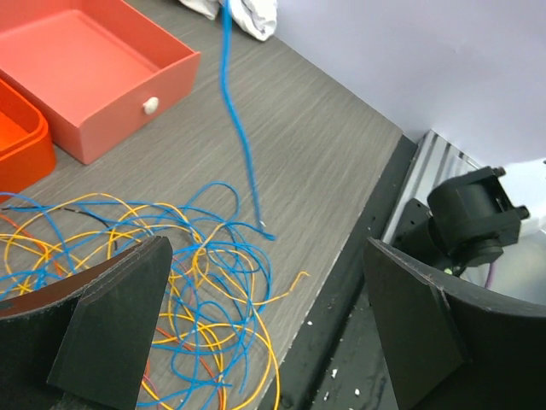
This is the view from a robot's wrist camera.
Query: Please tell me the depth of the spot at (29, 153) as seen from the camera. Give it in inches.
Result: 11.3 in
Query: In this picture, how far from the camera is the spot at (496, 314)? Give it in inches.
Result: 2.5 in
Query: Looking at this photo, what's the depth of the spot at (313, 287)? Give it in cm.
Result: 37.1 cm
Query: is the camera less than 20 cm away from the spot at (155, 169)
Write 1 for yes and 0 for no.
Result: 0
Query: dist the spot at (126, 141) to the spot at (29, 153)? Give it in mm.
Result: 108 mm
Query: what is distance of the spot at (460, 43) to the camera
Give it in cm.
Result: 52.4 cm
